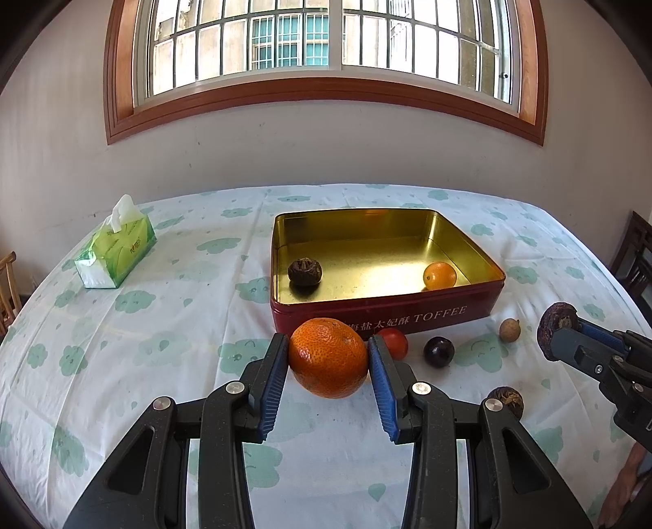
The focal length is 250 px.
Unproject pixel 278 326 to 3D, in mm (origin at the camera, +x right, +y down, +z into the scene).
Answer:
(-41, 42, 202)

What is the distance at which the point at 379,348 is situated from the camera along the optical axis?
0.108 metres

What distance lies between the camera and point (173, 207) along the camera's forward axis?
50.0cm

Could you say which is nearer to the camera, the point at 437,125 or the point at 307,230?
the point at 307,230

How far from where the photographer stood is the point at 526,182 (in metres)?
0.688

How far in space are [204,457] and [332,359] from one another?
0.225 ft

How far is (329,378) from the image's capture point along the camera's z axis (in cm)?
10.4

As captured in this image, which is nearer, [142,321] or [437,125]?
[142,321]

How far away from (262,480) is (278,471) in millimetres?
14

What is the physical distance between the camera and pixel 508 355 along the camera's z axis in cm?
19.7

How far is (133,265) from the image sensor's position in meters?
0.306

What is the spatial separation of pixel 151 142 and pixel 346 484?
905mm

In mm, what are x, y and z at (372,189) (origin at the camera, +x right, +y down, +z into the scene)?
(106, -204, 563)

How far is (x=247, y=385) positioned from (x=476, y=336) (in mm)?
230

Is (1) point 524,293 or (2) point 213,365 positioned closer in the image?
(2) point 213,365

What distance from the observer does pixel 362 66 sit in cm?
57.1

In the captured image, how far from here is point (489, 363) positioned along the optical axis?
192mm

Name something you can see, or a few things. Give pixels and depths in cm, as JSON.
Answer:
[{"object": "dark wrinkled fruit", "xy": [305, 272], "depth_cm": 26.8}, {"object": "desk", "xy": [163, 350], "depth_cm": 20.0}, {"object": "dark plum", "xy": [439, 351], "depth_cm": 18.8}, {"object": "small orange", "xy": [439, 275], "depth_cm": 25.7}, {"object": "longan", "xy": [509, 329], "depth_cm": 20.2}, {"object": "tin", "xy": [386, 315], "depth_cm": 20.5}]
